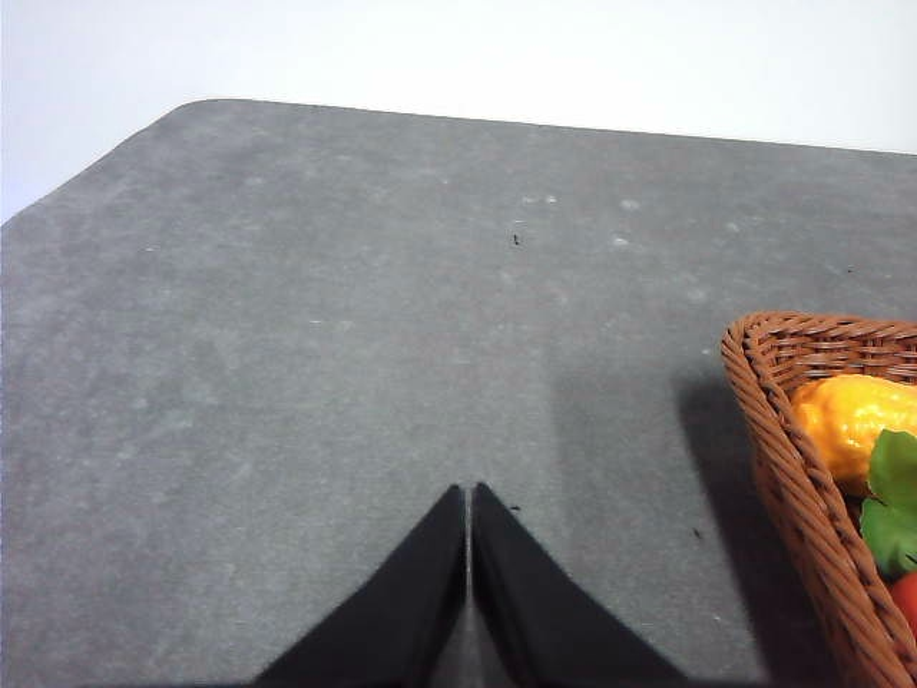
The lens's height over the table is 8 inches.
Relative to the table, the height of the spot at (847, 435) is 2 inches.
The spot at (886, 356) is 2 inches above the table.
